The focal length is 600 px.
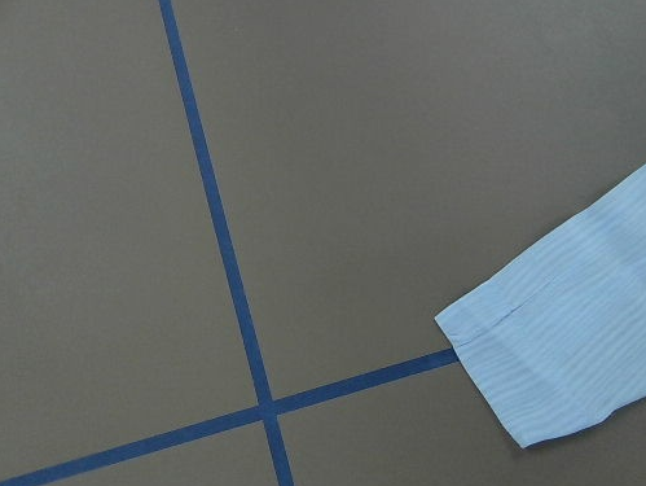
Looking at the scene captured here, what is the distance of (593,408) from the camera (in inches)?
15.75

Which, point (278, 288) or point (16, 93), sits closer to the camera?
point (278, 288)

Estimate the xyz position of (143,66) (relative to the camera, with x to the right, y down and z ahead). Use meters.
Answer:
(-0.147, -0.144, 0.484)

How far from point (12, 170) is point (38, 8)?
148 mm

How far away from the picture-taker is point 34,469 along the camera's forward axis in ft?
1.354

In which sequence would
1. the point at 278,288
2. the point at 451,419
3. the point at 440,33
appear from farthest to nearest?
1. the point at 440,33
2. the point at 278,288
3. the point at 451,419

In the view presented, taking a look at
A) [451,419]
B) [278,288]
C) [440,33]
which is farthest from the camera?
[440,33]

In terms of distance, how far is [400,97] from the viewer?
18.28 inches

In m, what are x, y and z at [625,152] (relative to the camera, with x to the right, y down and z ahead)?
(0.221, -0.066, 0.445)

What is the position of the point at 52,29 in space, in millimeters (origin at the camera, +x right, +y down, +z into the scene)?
(-228, -180, 497)

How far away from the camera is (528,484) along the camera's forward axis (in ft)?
1.295

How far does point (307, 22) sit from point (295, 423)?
1.017 feet

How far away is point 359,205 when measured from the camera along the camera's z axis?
0.445 metres

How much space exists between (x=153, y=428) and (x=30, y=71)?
306 mm

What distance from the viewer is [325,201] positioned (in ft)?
1.468

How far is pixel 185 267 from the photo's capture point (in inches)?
17.37

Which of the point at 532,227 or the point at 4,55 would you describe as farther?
the point at 4,55

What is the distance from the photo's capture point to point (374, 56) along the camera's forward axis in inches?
18.67

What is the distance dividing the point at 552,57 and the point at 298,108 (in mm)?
199

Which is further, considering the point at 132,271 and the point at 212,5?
the point at 212,5

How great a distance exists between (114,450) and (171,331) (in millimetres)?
88

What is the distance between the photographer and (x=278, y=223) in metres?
0.445

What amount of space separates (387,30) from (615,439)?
1.107 feet
